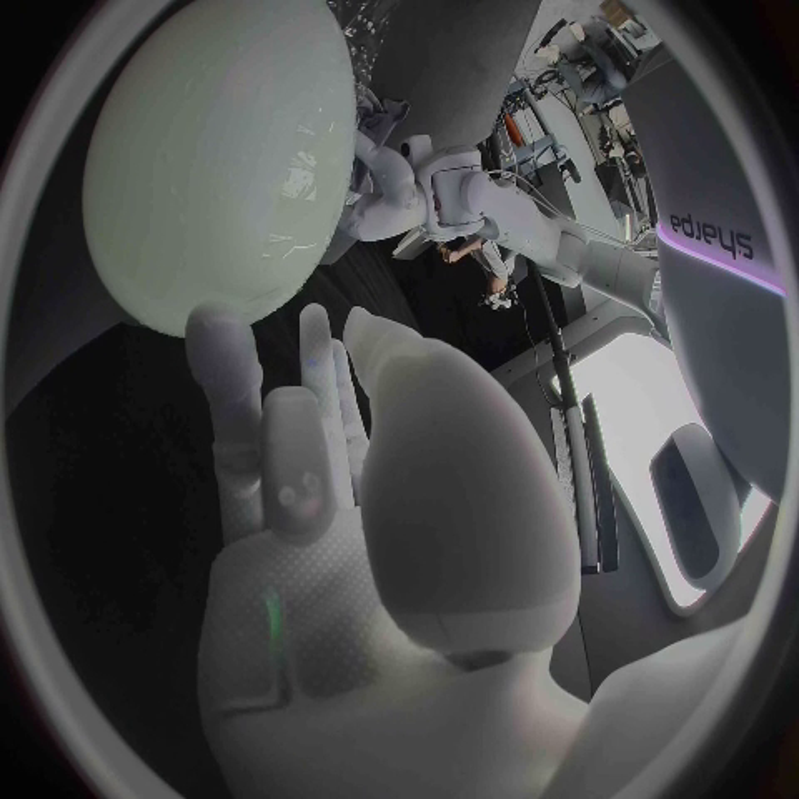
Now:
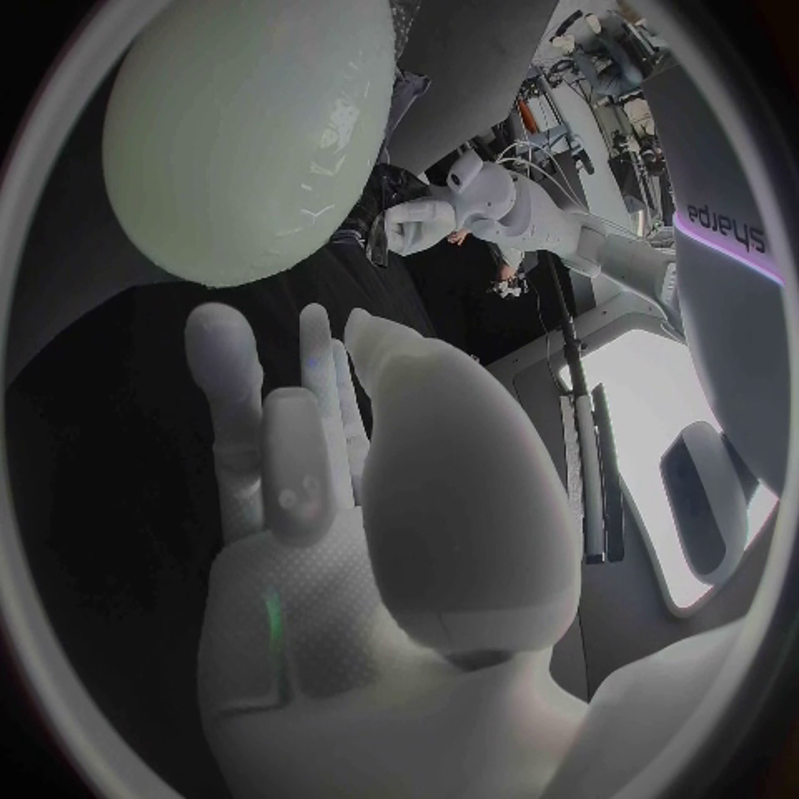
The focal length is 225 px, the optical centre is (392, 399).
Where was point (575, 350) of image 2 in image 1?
[564, 361]
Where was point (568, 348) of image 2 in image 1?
[557, 360]
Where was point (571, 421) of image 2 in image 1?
[562, 434]
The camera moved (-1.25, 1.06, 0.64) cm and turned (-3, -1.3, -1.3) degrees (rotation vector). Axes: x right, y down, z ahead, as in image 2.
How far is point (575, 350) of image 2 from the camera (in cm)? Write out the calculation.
In image 1: (564, 361)
Lens distortion: too large to triangulate
Depth by eye ≈ 51.5 cm
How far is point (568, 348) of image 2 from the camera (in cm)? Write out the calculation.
In image 1: (557, 360)
Lens distortion: too large to triangulate
Depth by eye ≈ 53.1 cm
